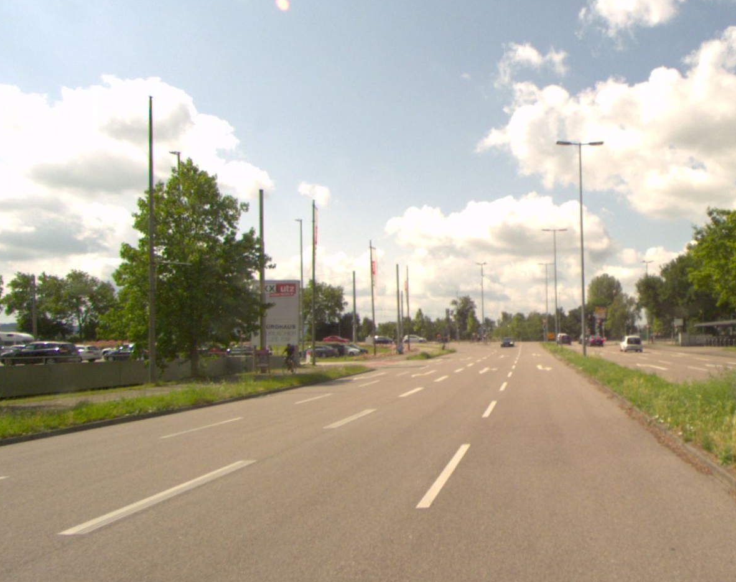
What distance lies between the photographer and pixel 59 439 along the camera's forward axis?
1360 centimetres

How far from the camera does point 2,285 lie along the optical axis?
1993 cm

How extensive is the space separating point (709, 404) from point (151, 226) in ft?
73.1

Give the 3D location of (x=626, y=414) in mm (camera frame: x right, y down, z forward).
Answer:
(5262, 2499, 10496)

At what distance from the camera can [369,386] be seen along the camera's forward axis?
2382cm

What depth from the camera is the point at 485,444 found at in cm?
871

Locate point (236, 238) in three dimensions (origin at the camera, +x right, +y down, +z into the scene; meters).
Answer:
(-5.49, -2.33, 29.77)

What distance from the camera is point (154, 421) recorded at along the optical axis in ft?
53.2

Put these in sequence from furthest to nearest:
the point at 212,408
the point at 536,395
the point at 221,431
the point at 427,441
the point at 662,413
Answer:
the point at 212,408
the point at 536,395
the point at 221,431
the point at 427,441
the point at 662,413

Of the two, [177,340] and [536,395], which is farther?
[177,340]

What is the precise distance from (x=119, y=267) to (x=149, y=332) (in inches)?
215

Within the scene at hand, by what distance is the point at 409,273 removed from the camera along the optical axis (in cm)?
7297

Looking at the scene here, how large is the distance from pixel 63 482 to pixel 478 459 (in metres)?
5.59

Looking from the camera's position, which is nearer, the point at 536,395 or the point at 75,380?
the point at 536,395

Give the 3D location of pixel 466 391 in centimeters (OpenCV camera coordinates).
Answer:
(326, 325, 1805)

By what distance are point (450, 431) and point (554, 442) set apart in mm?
2450

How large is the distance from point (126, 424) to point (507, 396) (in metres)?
9.34

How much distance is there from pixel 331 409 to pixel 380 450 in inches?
279

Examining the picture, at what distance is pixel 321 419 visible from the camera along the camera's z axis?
13811 mm

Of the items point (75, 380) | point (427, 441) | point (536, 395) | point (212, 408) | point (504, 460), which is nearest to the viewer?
point (504, 460)

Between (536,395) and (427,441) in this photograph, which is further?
(536,395)

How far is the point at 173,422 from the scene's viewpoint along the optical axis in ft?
51.8

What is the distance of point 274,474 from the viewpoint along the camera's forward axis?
8.08m
